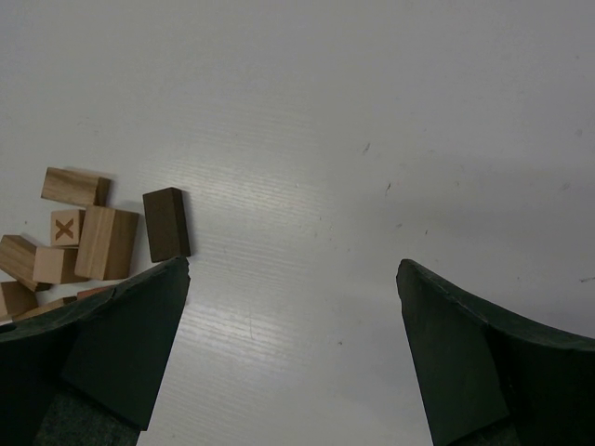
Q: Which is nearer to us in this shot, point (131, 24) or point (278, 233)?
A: point (278, 233)
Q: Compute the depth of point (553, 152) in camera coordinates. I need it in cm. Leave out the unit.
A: 25.7
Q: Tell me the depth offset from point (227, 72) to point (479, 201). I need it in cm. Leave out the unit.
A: -5.4
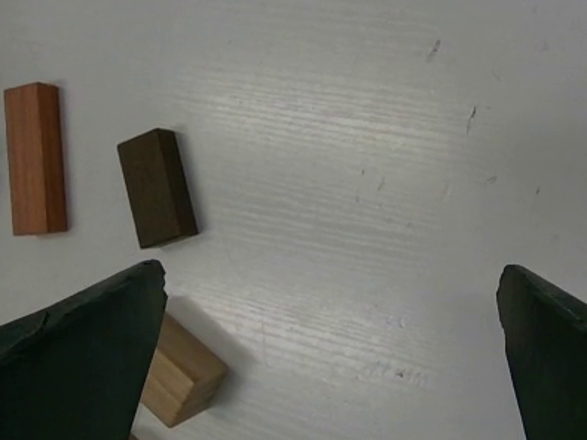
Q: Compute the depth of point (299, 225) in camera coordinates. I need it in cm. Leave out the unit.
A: 29.4
